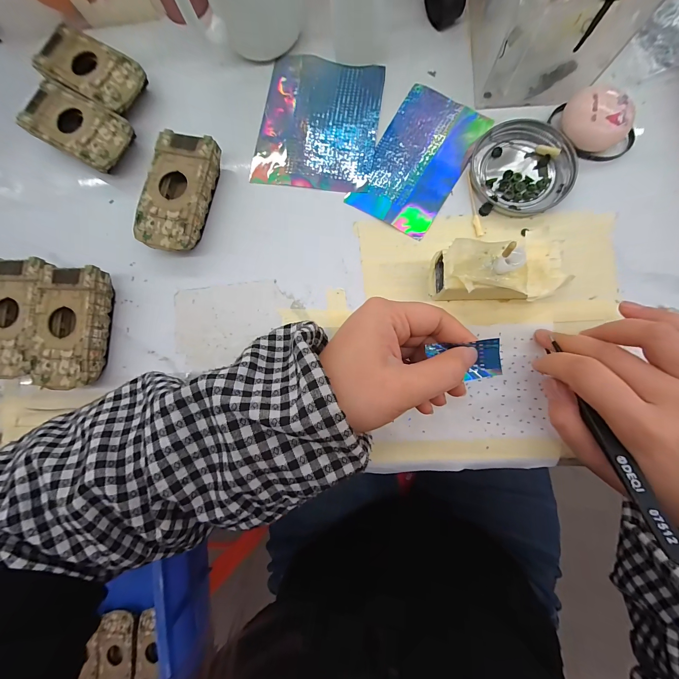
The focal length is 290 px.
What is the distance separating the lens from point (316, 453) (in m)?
0.151

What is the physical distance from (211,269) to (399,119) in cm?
20.9

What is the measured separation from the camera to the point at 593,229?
230 mm

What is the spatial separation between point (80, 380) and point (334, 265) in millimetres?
218

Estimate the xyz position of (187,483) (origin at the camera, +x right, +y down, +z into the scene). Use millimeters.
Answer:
(-82, 78, 156)

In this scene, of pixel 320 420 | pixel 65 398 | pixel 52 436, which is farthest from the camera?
pixel 65 398

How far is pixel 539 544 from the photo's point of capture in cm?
37.2

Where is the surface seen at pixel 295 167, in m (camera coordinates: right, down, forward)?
(-0.038, -0.151, 0.254)

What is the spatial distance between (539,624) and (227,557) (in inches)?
24.60

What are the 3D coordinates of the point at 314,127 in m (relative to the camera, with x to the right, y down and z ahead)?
(-0.022, -0.190, 0.259)

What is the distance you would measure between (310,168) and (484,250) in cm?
16.2

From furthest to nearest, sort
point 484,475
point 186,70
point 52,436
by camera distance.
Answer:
point 484,475 → point 186,70 → point 52,436

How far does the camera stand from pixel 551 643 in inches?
12.60

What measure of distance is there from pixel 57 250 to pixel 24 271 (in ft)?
1.298

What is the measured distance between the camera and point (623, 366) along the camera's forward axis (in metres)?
0.163

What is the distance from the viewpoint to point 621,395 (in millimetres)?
155

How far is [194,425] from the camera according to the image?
15.6cm

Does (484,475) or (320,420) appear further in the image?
(484,475)

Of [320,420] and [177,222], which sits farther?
[177,222]

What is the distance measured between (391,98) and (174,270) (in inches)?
9.56

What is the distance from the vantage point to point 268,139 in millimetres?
257

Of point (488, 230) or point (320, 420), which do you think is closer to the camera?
point (320, 420)

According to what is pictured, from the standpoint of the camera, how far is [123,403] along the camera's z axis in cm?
19.5
